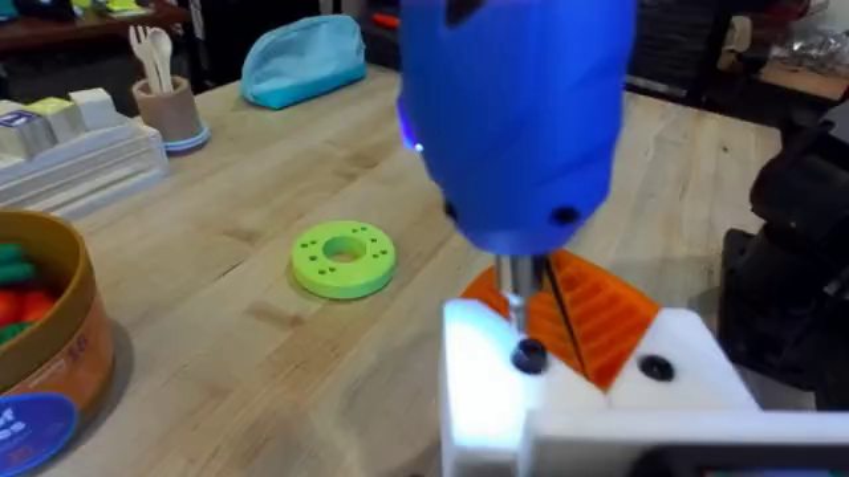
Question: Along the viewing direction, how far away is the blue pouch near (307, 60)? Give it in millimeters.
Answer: 694 millimeters

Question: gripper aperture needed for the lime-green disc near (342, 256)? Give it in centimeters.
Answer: 8.5 centimeters

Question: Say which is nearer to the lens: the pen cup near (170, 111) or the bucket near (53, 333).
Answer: the bucket

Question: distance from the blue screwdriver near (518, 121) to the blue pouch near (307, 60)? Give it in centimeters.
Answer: 67.6 centimeters

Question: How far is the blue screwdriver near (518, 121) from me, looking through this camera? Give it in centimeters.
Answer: 8.8 centimeters

